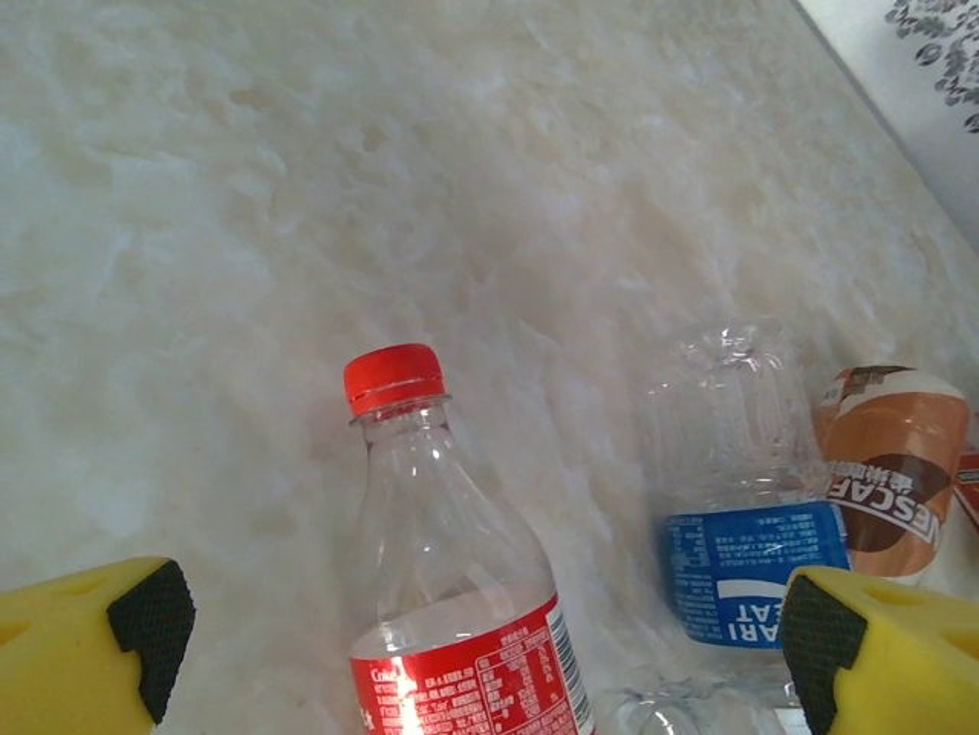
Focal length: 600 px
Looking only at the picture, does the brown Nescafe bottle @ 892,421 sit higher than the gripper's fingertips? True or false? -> True.
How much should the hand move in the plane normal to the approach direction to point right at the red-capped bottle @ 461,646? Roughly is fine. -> Left: 1 cm, then down: 6 cm.
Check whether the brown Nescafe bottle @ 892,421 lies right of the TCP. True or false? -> True.
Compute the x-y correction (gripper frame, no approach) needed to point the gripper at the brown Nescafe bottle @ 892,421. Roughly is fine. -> Right: 18 cm, then down: 6 cm.
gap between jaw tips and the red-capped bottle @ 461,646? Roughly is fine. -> 7 cm.
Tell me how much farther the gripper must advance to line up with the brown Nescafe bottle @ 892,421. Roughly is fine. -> 16 cm.
